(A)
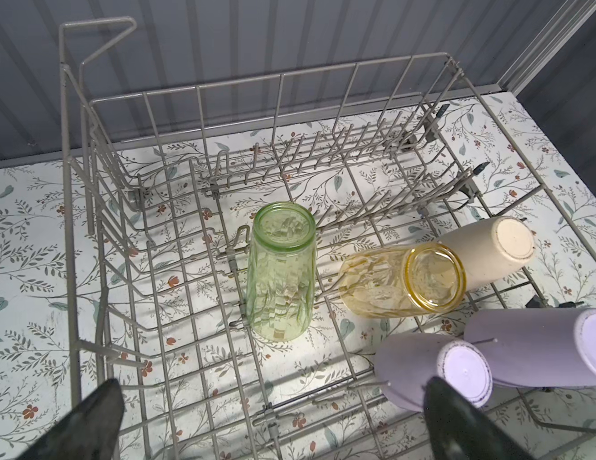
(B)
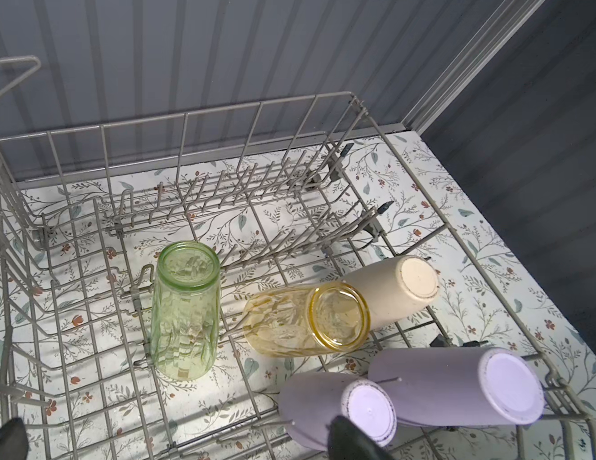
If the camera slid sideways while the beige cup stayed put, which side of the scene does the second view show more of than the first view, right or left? Right
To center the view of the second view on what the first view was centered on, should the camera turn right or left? Left
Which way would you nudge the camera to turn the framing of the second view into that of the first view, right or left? Left
